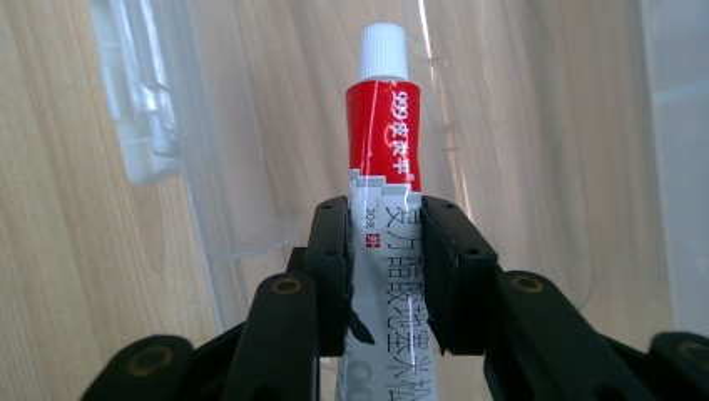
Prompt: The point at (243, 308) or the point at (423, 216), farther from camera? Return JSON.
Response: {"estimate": "point at (243, 308)"}

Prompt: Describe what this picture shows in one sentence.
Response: A black gripper holds a red and white tube with a white cap above a clear plastic container on a pale wood-grain surface.

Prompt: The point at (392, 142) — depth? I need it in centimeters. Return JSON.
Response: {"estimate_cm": 10}

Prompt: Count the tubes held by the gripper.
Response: One tube.

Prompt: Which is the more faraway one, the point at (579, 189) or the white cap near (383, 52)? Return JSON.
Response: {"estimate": "point at (579, 189)"}

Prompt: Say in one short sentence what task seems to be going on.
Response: The gripper seems to be picking up a tube from a clear container or placing it there.

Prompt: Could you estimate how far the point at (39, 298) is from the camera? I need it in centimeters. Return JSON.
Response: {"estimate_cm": 18}

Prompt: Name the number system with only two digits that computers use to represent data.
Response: Binary.

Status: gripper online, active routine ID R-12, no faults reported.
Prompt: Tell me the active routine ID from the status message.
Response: The active routine ID is R-12.

